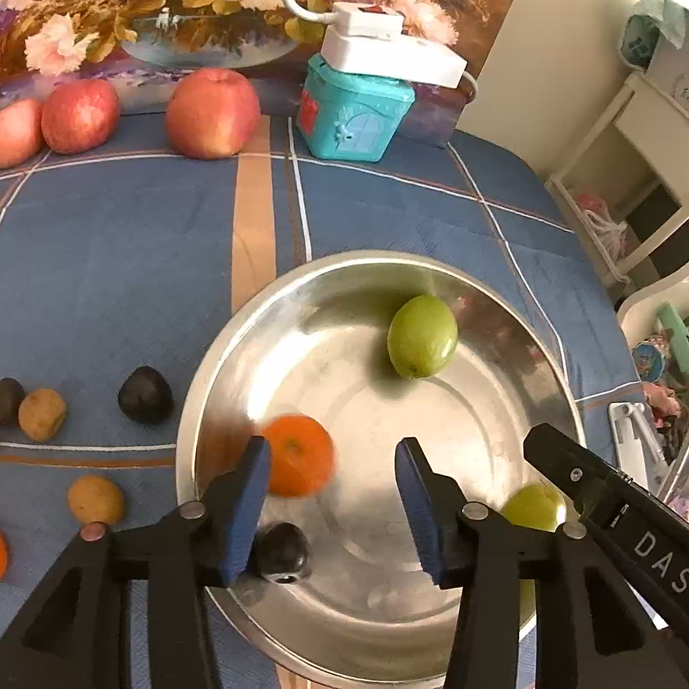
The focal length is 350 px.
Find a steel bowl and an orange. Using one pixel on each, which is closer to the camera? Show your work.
Steel bowl: at (306, 347), depth ≈ 18.4 cm
Orange: at (300, 443), depth ≈ 14.0 cm
Compare the depths: 14.0 < 18.4
Closer: orange
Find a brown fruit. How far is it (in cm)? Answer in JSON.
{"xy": [93, 497], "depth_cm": 11.1}
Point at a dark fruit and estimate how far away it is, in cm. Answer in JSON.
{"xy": [143, 398], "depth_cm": 13.8}
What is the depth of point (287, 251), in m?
0.201
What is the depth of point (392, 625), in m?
0.134
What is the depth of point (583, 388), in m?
0.237
